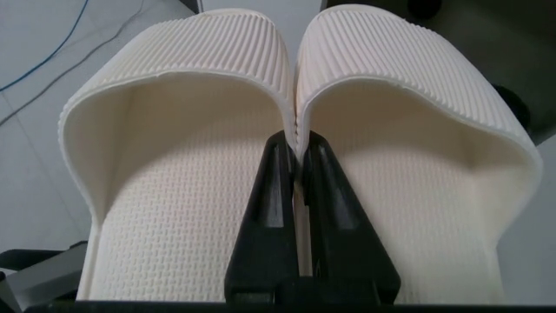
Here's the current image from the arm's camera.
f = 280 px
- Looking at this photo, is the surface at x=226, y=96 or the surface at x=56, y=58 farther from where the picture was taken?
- the surface at x=56, y=58
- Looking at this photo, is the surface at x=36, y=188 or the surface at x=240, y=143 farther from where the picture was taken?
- the surface at x=36, y=188
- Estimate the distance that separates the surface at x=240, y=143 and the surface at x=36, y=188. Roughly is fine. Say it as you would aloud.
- ninety centimetres
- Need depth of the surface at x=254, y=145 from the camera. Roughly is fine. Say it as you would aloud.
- twenty-one centimetres
